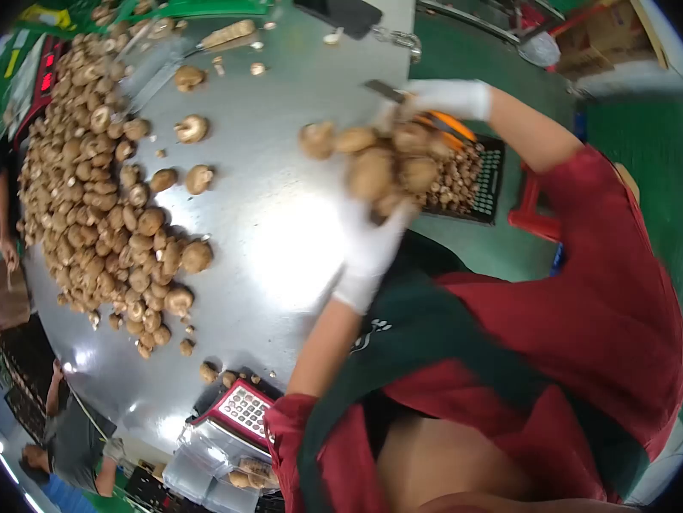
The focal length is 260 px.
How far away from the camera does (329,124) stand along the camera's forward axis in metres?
0.30

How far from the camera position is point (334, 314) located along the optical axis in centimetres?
32.0

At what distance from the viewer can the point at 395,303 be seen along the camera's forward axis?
315 mm

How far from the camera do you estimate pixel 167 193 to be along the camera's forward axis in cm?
37.4

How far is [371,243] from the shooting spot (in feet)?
1.00

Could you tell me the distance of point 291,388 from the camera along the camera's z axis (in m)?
0.31

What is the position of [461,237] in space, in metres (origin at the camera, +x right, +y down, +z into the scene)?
(0.613, -0.096, 1.246)

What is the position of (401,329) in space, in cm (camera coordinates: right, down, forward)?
(6.7, 8.1, 27.7)

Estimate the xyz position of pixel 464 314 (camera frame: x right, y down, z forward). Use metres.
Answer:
(0.106, 0.050, 0.206)

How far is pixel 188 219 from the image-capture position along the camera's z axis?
38.3 cm

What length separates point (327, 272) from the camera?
0.40 m

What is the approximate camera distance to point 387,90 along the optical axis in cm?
25.4
